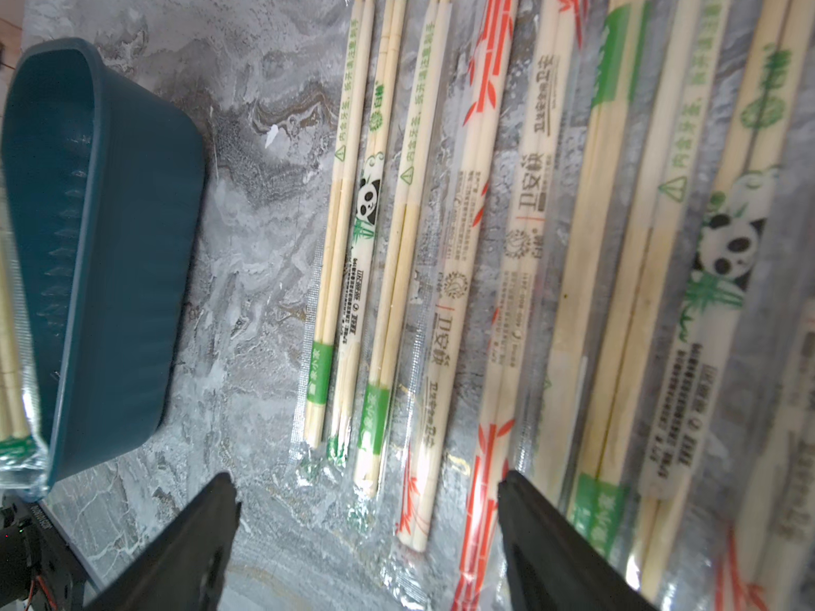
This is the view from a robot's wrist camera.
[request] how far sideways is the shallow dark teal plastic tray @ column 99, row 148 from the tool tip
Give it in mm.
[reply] 130 to the left
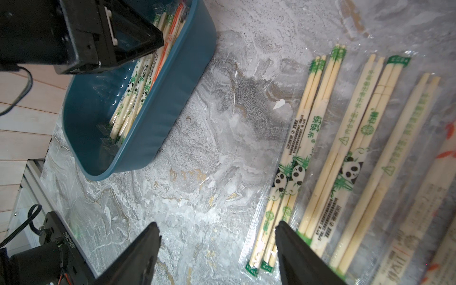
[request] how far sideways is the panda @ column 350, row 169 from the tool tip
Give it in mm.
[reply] 106 to the right
